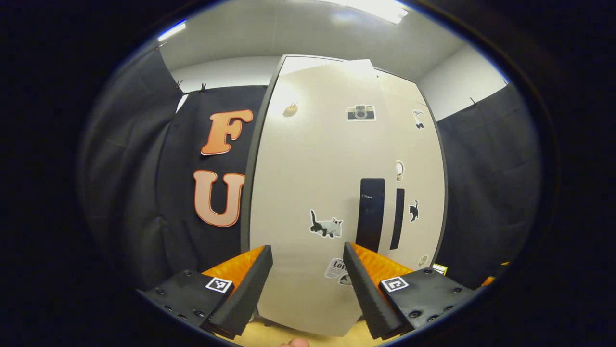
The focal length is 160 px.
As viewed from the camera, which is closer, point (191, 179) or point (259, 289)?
point (259, 289)

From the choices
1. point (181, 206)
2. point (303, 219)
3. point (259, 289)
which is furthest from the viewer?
point (181, 206)

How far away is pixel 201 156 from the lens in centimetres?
82.9

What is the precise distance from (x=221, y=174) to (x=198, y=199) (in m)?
0.243

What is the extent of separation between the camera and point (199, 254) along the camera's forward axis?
0.757 metres

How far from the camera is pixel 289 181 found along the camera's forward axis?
29.3 centimetres

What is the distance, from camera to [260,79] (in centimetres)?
103.6

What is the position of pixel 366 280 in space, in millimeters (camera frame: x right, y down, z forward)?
(41, 81, 76)

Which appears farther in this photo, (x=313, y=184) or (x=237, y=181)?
(x=237, y=181)

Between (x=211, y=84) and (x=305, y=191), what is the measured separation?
1.449 m

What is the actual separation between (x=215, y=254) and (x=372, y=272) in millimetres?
1082

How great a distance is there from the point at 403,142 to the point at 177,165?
1.193 m

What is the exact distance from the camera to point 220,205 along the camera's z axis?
816 mm

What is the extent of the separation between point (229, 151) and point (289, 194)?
2.492 feet

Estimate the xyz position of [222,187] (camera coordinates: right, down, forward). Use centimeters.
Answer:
(-50.8, 8.2, 83.0)

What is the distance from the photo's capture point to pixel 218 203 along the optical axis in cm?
81.6

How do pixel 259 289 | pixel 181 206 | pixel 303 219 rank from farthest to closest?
1. pixel 181 206
2. pixel 303 219
3. pixel 259 289

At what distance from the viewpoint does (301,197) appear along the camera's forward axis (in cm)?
28.4

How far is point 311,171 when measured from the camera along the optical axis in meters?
0.291

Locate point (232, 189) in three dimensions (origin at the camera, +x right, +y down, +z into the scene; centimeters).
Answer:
(-43.7, 9.0, 83.3)

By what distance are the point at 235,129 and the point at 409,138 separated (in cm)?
95.0

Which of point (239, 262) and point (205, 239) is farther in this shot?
point (205, 239)

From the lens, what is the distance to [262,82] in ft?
3.390
